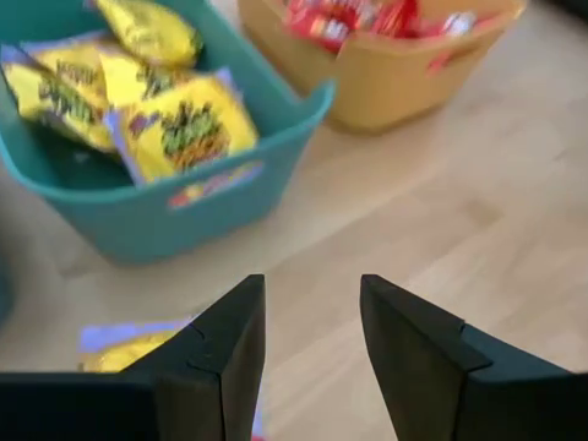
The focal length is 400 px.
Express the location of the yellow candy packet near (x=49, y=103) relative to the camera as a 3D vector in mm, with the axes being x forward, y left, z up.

(204, 117, 63)

